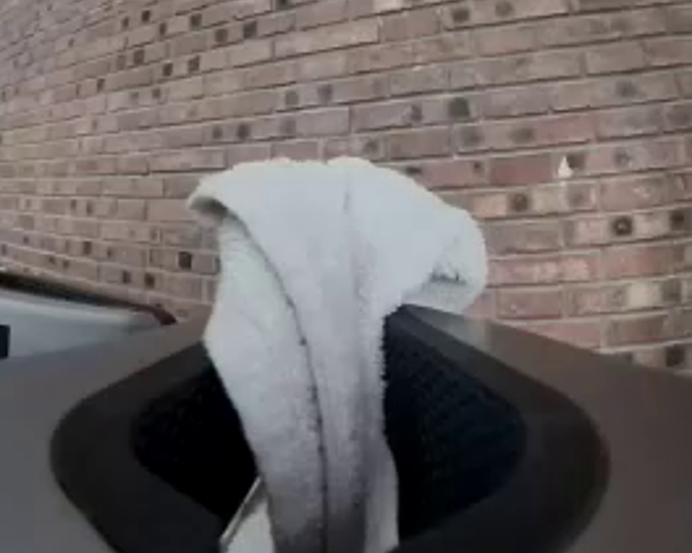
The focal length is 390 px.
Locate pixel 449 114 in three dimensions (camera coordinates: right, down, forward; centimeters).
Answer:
(18.9, -27.9, 65.5)

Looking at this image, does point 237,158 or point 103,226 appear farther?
point 103,226

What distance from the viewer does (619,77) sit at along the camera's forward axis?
543mm

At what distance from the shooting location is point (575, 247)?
2.103 feet

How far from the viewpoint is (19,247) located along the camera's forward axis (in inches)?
47.10

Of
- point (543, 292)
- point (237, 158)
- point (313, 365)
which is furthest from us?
point (237, 158)

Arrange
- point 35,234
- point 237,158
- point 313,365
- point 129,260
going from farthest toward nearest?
1. point 35,234
2. point 129,260
3. point 237,158
4. point 313,365

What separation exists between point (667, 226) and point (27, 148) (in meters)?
1.759

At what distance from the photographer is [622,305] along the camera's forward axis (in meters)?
0.636

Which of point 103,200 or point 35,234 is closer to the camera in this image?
point 103,200

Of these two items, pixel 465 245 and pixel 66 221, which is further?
pixel 66 221

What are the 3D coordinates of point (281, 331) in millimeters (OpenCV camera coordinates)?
(-13, 11, 83)

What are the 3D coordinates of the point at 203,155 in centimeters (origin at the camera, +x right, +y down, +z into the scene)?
(-32.9, -25.8, 84.9)

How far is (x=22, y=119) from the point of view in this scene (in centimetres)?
111.1

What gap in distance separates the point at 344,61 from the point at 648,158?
592mm

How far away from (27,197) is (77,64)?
1.633 ft

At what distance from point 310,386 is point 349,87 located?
72.6 cm

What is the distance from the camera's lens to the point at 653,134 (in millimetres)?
551

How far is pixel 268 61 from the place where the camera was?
748 mm

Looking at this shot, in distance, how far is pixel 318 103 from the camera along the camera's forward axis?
2.400ft

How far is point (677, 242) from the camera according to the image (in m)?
0.582

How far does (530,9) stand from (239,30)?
634 millimetres

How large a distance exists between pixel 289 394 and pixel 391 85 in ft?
2.324
